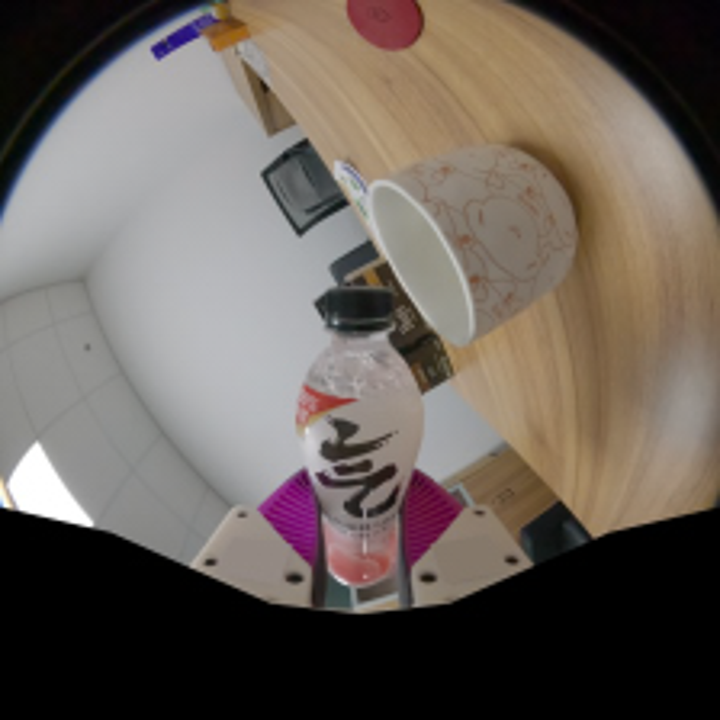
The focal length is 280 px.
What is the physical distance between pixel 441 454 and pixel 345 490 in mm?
2264

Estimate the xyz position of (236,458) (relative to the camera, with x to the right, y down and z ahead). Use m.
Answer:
(-0.969, 0.772, 1.948)

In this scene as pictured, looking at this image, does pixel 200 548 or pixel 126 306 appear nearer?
pixel 200 548

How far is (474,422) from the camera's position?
6.837 feet

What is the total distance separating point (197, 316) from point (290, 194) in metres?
1.040

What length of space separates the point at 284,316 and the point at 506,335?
62.02 inches

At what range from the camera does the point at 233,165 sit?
4.373 feet

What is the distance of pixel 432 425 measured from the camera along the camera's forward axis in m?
2.045

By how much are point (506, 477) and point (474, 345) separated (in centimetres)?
204.6

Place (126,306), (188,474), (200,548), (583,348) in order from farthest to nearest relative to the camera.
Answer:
(188,474) → (126,306) → (200,548) → (583,348)

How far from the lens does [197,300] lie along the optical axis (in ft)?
5.185

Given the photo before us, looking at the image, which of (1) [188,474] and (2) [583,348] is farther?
(1) [188,474]

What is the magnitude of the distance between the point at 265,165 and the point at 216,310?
984 mm

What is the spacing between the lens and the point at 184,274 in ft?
4.973

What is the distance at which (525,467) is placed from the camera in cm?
183.0

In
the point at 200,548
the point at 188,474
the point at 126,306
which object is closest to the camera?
the point at 200,548

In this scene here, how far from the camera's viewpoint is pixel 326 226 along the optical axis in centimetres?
154.9

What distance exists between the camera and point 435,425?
2048 mm

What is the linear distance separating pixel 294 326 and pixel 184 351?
2.670 feet

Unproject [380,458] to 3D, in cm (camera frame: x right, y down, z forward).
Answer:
(0.8, 3.7, 10.0)

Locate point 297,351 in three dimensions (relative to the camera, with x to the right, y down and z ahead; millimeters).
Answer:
(-402, -46, 1762)

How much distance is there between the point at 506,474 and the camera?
1.894 metres

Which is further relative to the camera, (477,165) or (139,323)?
(139,323)
